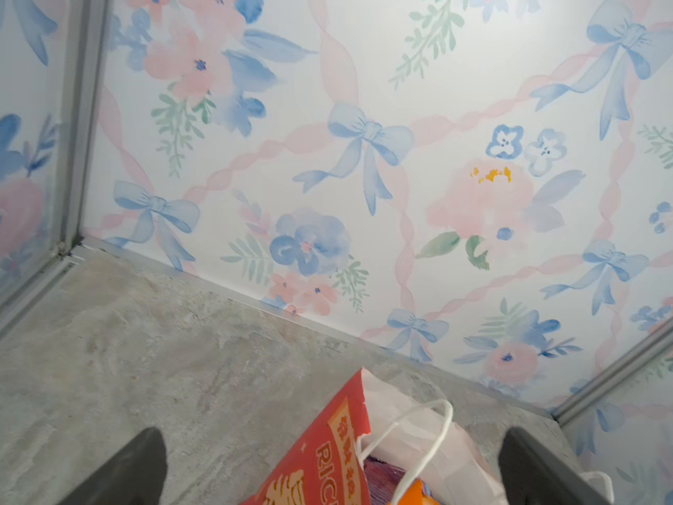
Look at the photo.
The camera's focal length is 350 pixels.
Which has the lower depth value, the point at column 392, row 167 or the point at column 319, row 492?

the point at column 319, row 492

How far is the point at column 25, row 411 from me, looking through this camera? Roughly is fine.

40 centimeters

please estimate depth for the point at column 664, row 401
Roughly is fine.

77 centimeters

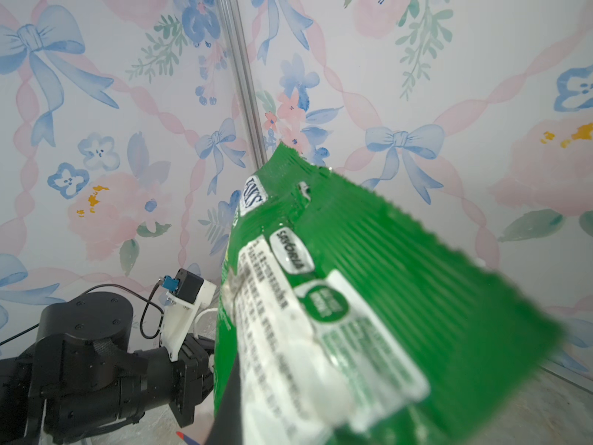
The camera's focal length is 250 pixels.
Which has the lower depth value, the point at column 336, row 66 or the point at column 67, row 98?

the point at column 67, row 98

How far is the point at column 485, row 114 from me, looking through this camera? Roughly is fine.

44 centimeters

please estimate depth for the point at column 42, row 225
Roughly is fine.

39 centimeters

